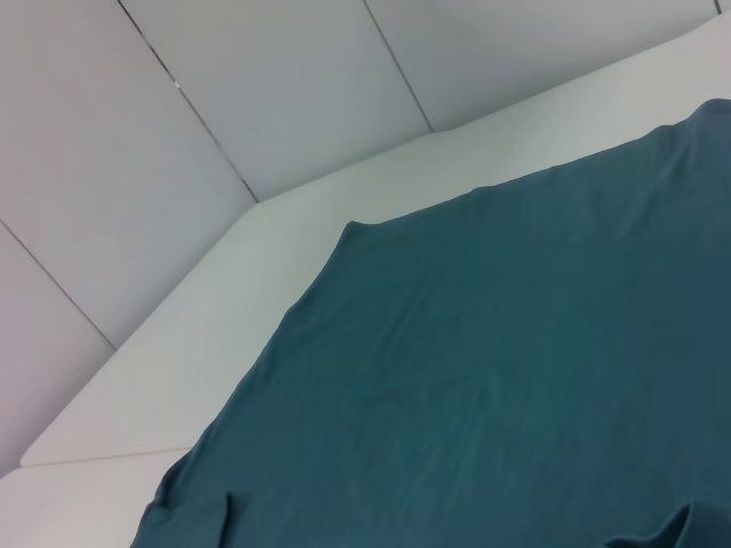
quick q: the spot at (493, 480) farther from cam than the spot at (274, 133)?
A) No
B) Yes
A
The spot at (451, 319): how much farther than the spot at (493, 507)?
A) 38.2 centimetres
B) 4.5 centimetres
C) 9.2 centimetres
D) 18.8 centimetres
D
what is distance of the spot at (359, 285) to the camera
A) 46.4 centimetres
B) 72.3 centimetres
C) 29.8 centimetres
D) 112.4 centimetres
B
Taking depth into account, what's the distance between the spot at (274, 133) and the spot at (24, 319)?
A) 47.7 centimetres
B) 25.1 centimetres
A
What distance separates the spot at (640, 219) from the spot at (493, 507)?
A) 13.4 centimetres
B) 27.3 centimetres
B
Is the spot at (640, 219) less than 100 centimetres away from where the picture was taken?
A) No
B) Yes
B
Say the depth of the spot at (24, 319).
A) 11.0 centimetres
B) 22.4 centimetres
C) 45.5 centimetres
D) 92.6 centimetres
D
